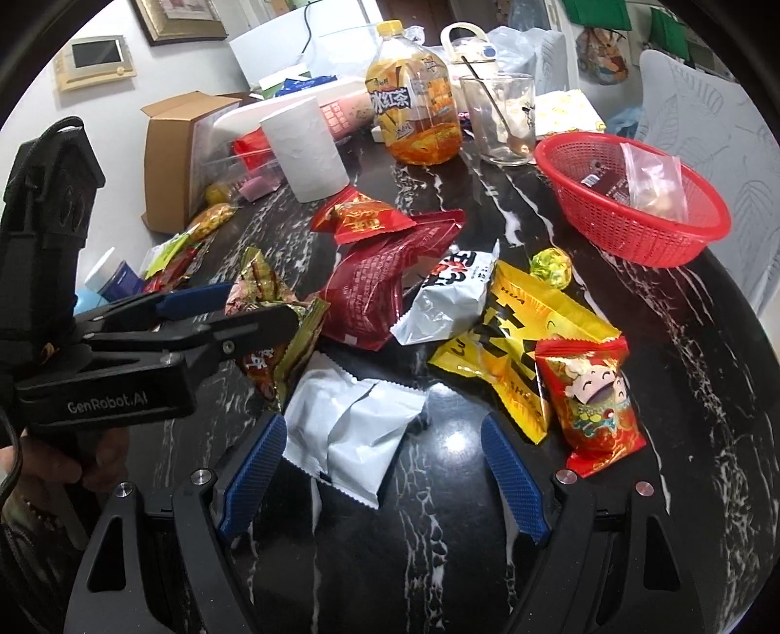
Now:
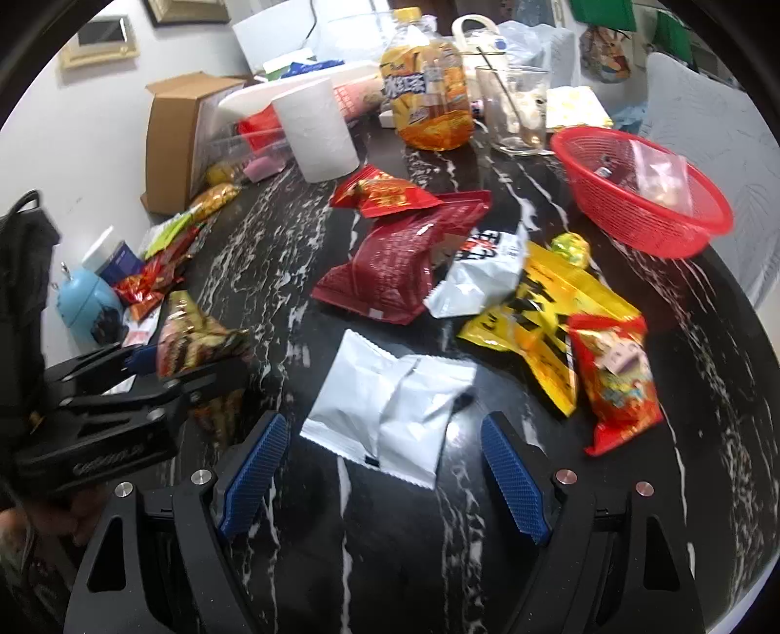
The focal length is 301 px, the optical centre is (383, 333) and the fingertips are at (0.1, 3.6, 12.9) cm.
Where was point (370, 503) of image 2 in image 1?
[339, 522]
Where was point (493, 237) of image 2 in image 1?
[466, 258]
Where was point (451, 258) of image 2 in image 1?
[422, 282]
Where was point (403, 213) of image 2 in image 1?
[377, 237]
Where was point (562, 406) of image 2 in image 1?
[532, 434]
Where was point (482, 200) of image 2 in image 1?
[456, 219]
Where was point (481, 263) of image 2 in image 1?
[446, 288]
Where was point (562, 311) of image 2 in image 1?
[531, 337]
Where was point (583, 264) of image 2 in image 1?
[565, 281]
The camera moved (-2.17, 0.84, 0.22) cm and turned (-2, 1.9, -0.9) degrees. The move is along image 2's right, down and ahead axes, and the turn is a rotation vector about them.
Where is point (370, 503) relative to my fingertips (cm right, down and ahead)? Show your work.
Match in image 1: (339, 522)
Lens distortion: too large to triangulate
Depth ~ 12.8 cm
Right of the camera ~ -0.6 cm
Down from the camera ~ 8.2 cm
Offset = (right, down, depth) - fingertips = (-0.6, 8.2, 12.8) - (0.1, 3.6, 12.9) = (-0.7, 4.6, -0.1) cm
Would closing now pinch that exact spot? no
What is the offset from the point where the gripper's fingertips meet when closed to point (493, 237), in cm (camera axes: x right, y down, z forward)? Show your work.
Match in image 1: (466, 258)
Lens distortion: too large to triangulate
Depth ~ 16.4 cm
Right of the camera ~ 6.5 cm
Down from the camera ~ -5.7 cm
Offset = (right, down, depth) - fingertips = (6.5, -5.7, 16.4) - (0.1, 3.6, 12.9) = (6.4, -9.3, 3.5) cm
Would closing now pinch that exact spot? no
